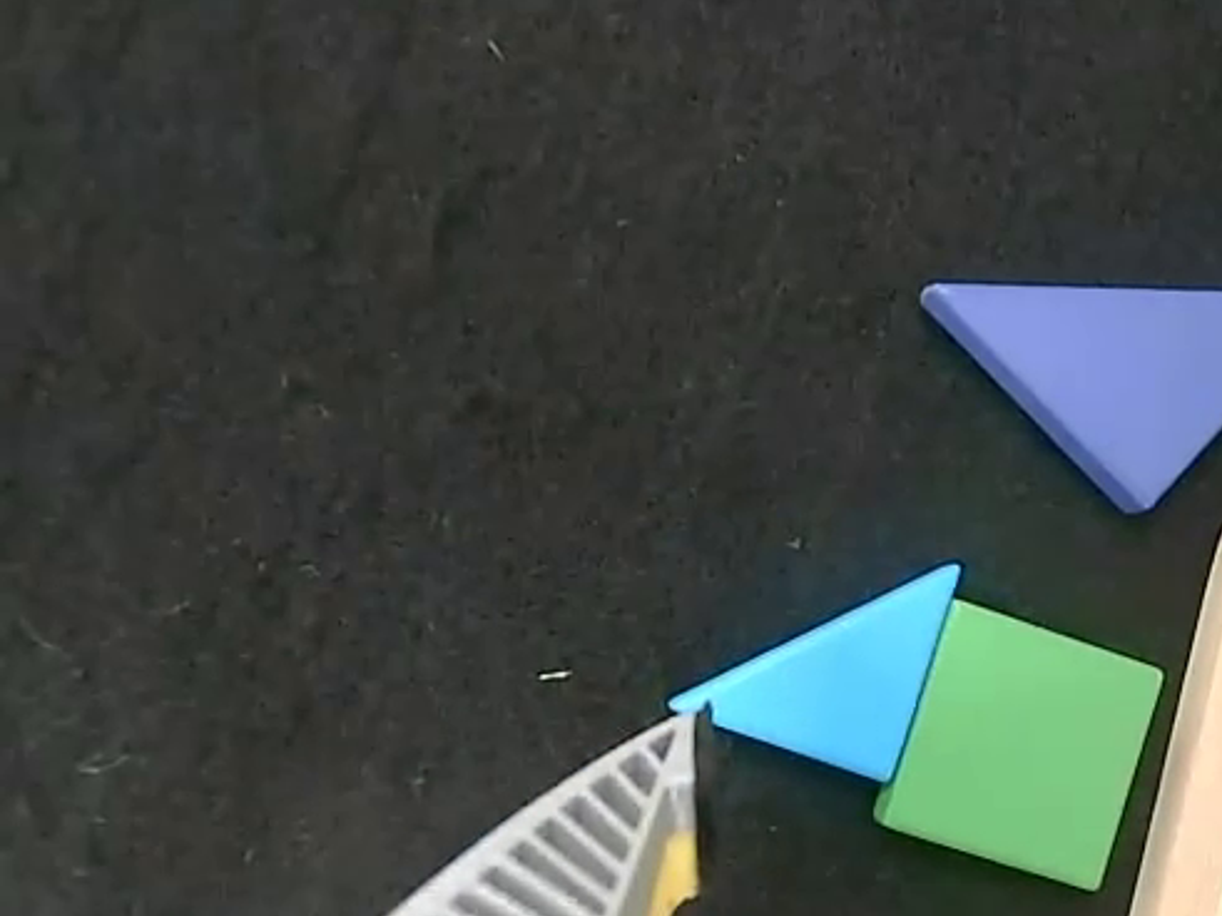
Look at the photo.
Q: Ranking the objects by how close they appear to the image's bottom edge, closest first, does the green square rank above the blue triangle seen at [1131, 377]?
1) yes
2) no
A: 1
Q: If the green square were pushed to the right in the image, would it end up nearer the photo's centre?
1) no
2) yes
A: 1
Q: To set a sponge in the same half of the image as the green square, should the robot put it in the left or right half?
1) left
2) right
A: 2
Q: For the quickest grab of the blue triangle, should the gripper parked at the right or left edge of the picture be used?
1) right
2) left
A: 1
